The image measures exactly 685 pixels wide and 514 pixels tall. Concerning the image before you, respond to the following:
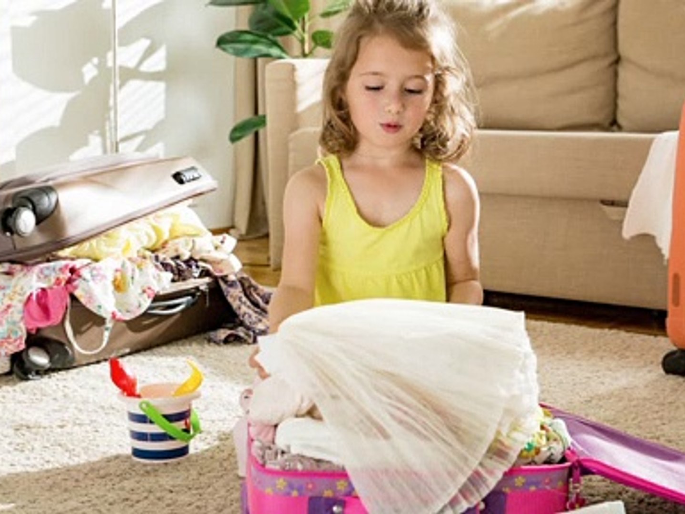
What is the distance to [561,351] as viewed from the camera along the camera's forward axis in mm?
2363

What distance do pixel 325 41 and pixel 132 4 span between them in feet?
2.08

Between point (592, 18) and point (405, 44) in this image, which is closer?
point (405, 44)

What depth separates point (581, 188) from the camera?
2.69 m

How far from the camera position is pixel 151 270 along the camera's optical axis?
2.28 metres

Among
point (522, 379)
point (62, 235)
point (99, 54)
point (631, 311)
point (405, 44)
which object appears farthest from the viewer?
point (99, 54)

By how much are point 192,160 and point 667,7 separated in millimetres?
1297

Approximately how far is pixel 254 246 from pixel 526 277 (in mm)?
1415

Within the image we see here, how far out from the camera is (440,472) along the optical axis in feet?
4.06

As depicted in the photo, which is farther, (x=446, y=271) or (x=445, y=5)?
(x=445, y=5)

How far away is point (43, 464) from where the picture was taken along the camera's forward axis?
165cm

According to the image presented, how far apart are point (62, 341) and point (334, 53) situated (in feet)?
2.68

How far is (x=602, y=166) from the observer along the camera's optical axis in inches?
104

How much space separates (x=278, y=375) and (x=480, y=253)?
5.45 feet

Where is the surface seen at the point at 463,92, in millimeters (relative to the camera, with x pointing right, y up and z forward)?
(175, 238, 1724)

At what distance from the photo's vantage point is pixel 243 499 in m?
1.42

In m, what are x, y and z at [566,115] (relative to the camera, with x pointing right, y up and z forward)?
(0.60, 0.38, 3.17)

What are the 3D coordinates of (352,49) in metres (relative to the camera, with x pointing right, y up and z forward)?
(0.01, 0.28, 1.62)

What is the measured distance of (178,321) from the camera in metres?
2.40

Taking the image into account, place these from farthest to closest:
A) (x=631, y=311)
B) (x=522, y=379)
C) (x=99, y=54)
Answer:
(x=99, y=54), (x=631, y=311), (x=522, y=379)

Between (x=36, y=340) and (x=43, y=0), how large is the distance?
1687 millimetres

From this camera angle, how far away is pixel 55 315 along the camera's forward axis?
2.11 m

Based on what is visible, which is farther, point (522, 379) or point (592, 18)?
point (592, 18)
